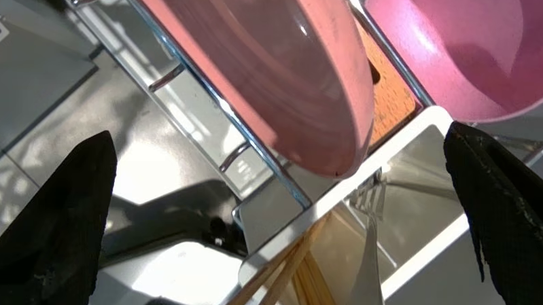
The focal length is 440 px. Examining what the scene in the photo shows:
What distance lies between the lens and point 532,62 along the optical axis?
0.881ft

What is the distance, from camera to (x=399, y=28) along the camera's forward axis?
1.008 feet

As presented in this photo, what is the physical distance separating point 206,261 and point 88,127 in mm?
399

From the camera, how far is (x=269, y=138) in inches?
10.53

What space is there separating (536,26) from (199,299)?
1.746 feet

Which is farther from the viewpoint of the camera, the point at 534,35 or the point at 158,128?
the point at 158,128

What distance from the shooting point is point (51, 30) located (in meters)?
0.52

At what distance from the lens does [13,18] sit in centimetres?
43.1

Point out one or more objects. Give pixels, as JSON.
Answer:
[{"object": "drip tray", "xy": [194, 121]}, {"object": "pink plate", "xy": [252, 31]}]

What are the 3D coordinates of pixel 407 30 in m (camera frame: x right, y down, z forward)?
(0.092, -0.083, 0.309)

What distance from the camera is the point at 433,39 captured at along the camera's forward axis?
12.22 inches

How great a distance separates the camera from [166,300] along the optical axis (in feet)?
2.08

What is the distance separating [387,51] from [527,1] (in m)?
0.08

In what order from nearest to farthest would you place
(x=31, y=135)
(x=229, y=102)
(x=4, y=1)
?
1. (x=229, y=102)
2. (x=4, y=1)
3. (x=31, y=135)

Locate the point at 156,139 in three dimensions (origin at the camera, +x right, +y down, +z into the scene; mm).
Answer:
(-221, -24, 840)

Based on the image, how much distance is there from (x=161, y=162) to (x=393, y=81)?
0.64 meters

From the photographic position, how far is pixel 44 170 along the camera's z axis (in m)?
0.84

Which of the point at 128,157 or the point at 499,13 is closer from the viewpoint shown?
the point at 499,13
